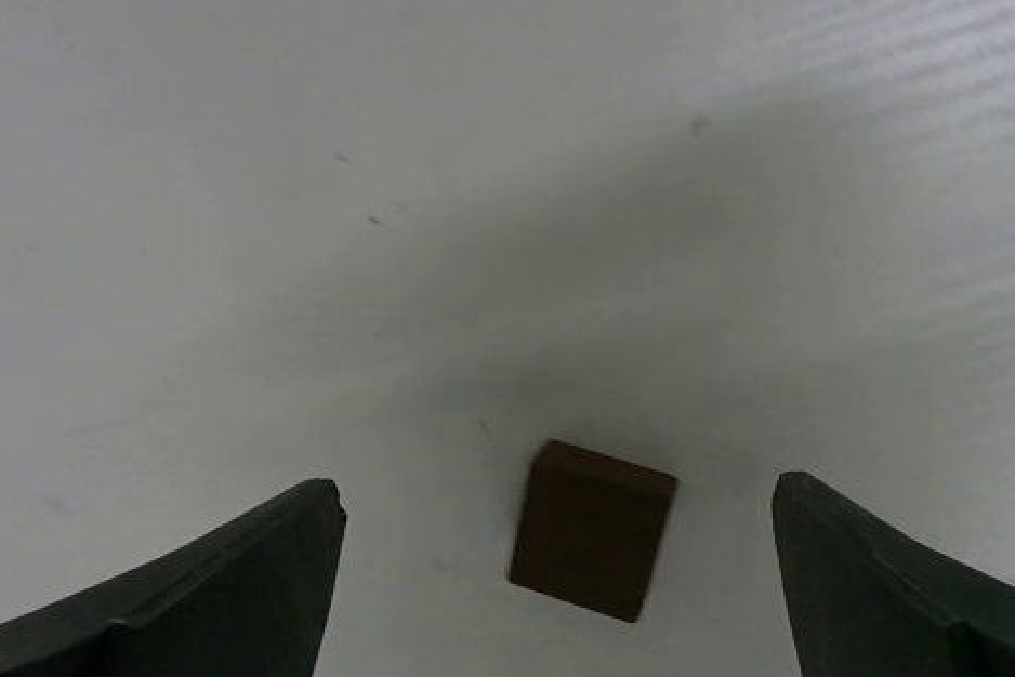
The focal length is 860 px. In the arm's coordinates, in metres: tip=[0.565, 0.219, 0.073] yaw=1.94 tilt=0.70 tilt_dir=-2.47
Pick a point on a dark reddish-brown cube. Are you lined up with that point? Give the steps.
Dark reddish-brown cube: pixel (594, 515)
Going straight down, the gripper lands at: (606, 436)
Offset right in the image ≈ 0.000 m
Offset up in the image ≈ -0.013 m
Image right, in the arm's axes = (cos(yaw), sin(yaw)) = (cos(1.94), sin(1.94)) = (-0.361, 0.933)
Image up, in the arm's axes = (-sin(yaw), cos(yaw)) = (-0.933, -0.361)
Move = offset right × image right + offset up × image up = 0.000 × (-0.361, 0.933) + (-0.013) × (-0.933, -0.361) = (0.012, 0.005) m
New position = tip + move = (0.565, 0.219) + (0.012, 0.005) = (0.577, 0.224) m
Distance to move = √(0.012² + 0.005²) = 0.013 m
Lined up (within 0.02 m)? 0.013 < 0.02, so yes
